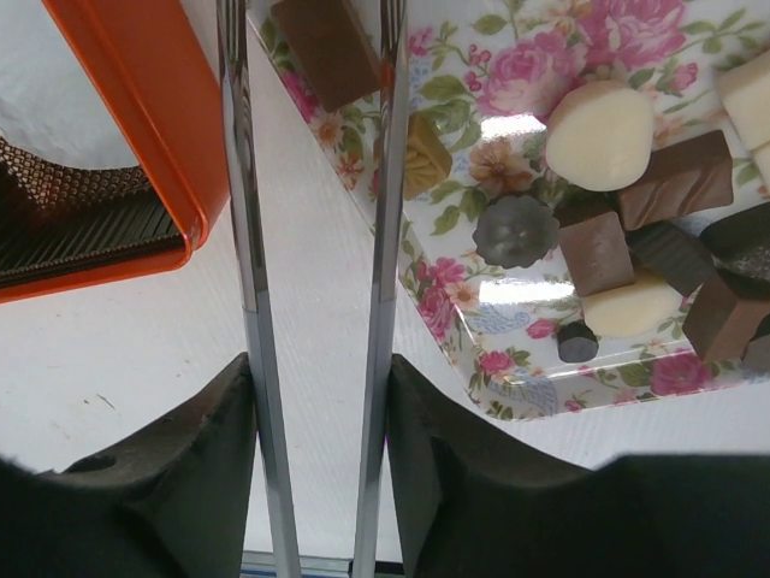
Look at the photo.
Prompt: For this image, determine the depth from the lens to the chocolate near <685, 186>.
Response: about 167 mm

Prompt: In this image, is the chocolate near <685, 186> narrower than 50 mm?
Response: yep

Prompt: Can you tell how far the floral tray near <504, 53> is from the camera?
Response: about 163 mm

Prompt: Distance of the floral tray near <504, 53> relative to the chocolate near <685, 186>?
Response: about 73 mm

